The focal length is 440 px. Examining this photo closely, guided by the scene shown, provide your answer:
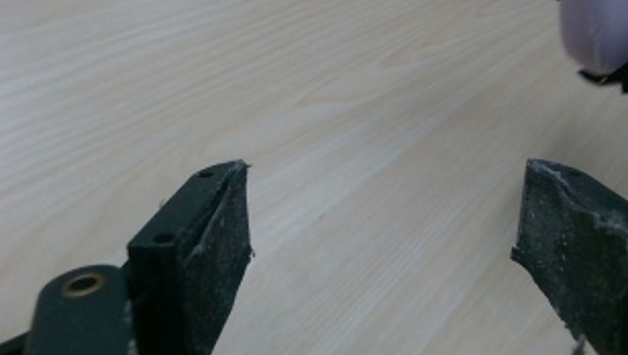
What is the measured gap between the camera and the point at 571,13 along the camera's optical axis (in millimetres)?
170

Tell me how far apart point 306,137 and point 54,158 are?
13.4 centimetres

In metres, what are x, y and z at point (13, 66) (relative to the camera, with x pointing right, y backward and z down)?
(-0.177, -0.273, -0.066)

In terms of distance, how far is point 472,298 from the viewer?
0.219 metres

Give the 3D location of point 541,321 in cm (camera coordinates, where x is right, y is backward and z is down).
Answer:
(11.5, -21.7, 7.3)

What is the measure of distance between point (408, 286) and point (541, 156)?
0.505 feet

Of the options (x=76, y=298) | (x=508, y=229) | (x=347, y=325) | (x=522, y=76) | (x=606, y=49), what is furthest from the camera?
(x=522, y=76)

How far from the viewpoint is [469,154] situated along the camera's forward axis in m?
0.287

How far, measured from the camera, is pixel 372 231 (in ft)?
0.774

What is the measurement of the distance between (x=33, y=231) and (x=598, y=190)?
22.0 cm

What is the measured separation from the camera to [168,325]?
0.071m

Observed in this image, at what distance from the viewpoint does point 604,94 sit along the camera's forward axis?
36.6 cm

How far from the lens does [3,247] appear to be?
201 millimetres

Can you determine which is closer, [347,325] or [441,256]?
[347,325]

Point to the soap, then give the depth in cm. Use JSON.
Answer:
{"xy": [604, 7], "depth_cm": 16.0}

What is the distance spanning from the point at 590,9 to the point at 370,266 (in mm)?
149

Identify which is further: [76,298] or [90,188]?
[90,188]

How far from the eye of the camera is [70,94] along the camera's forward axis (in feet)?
0.870
